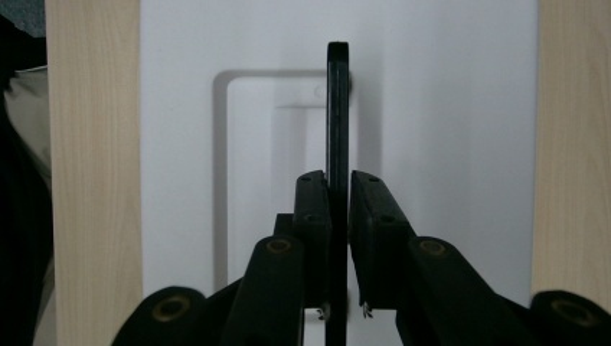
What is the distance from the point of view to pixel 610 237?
28.8cm

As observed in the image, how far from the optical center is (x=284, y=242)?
0.073 meters

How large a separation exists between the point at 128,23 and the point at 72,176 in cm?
14.5

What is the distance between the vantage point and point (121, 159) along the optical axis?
27.9 cm

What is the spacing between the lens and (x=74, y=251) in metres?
0.282

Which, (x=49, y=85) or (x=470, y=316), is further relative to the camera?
(x=49, y=85)

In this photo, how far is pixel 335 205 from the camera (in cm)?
9.4

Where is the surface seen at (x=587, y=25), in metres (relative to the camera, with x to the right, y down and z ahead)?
(0.252, -0.132, 0.279)

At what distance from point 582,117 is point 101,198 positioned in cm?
44.2

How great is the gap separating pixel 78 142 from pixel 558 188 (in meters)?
0.438

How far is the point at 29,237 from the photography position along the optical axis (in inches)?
13.37

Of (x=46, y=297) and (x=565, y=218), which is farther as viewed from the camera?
(x=46, y=297)

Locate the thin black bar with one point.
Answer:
(336, 108)

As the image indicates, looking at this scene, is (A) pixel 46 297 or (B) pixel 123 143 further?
(A) pixel 46 297

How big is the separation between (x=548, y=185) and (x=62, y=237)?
1.462ft

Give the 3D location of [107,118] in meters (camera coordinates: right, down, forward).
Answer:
(-0.176, -0.048, 0.278)

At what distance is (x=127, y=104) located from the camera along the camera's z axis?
10.93 inches

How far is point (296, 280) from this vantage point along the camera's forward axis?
0.201 feet
